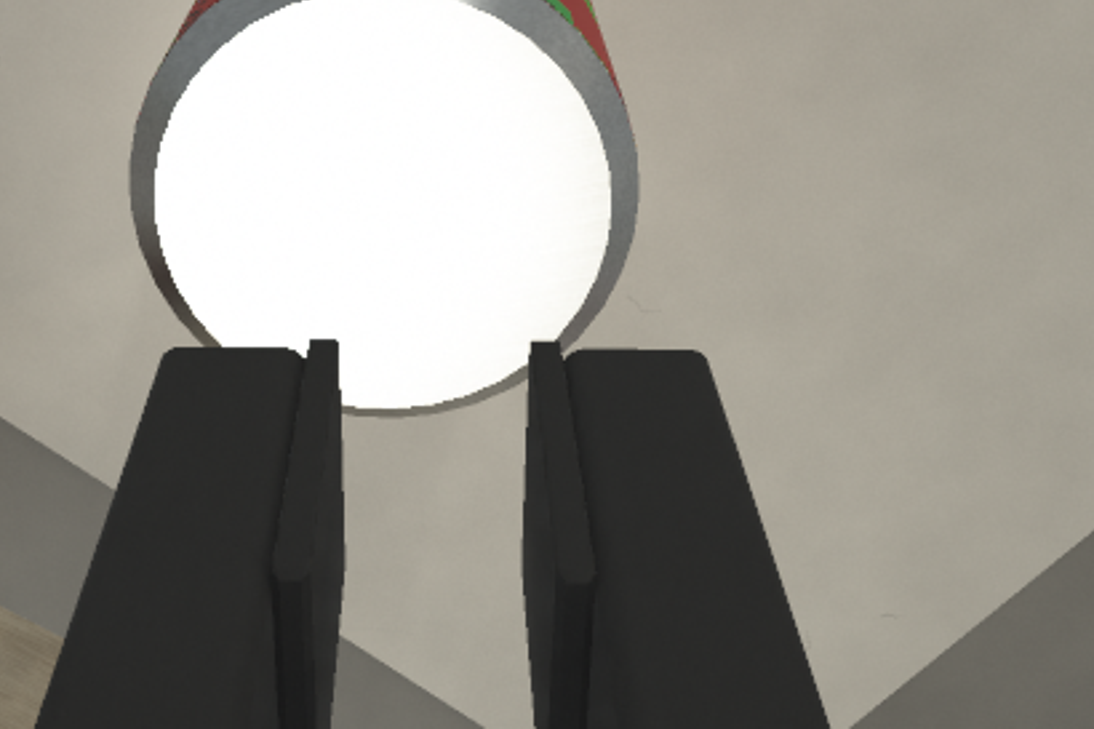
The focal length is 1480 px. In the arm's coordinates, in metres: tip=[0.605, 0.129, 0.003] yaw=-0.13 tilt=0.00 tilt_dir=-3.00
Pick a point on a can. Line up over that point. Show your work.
Can: at (390, 118)
Spot straight below the gripper: (437, 91)
Gap right in the picture ≈ -0.006 m
Gap up in the picture ≈ -0.004 m
Picture right, in the arm's axes = (cos(yaw), sin(yaw)) = (cos(-0.13), sin(-0.13)) = (0.992, -0.130)
Picture up, in the arm's axes = (-sin(yaw), cos(yaw)) = (0.130, 0.992)
Move = gap right × picture right + gap up × picture up = -0.006 × (0.992, -0.130) + (-0.004) × (0.130, 0.992) = (-0.006, -0.003) m
Target = tip + move = (0.605, 0.129) + (-0.006, -0.003) = (0.599, 0.126) m
Distance to move = √((-0.006)² + (-0.003)²) = 0.007 m
Lined up already (within 0.02 m)? 0.007 < 0.02, so yes
